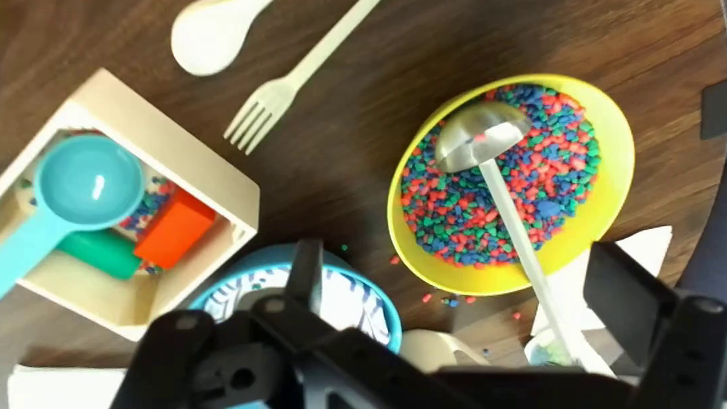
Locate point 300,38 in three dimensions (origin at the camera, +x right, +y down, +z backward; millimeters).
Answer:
(-42, -110, -324)

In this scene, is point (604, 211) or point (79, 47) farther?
point (604, 211)

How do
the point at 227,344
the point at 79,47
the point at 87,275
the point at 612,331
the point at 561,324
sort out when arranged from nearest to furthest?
1. the point at 227,344
2. the point at 612,331
3. the point at 79,47
4. the point at 87,275
5. the point at 561,324

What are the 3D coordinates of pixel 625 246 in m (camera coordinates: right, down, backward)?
(0.249, 0.040, -0.470)

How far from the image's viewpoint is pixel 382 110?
1.181ft

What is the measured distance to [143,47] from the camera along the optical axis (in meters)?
0.311

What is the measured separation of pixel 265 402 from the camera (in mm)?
116

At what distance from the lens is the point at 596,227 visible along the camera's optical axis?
1.220ft

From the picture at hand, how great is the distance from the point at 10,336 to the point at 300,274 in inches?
16.06

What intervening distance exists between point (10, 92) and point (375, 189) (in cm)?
25.6

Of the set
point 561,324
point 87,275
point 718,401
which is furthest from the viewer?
point 561,324

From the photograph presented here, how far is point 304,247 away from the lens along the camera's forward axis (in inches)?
5.80

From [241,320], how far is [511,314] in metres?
0.433

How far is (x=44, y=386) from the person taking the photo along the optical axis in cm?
42.9

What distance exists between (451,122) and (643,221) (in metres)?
0.263

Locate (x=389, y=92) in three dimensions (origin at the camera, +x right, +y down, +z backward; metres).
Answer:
(0.019, -0.081, -0.353)

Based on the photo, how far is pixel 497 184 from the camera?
0.352 m

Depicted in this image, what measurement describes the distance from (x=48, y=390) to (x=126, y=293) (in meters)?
0.152

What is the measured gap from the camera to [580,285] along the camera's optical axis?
19.35 inches

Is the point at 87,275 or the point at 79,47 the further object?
the point at 87,275

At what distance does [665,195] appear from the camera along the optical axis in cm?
44.8

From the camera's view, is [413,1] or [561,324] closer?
[413,1]

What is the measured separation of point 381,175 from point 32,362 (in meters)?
0.348
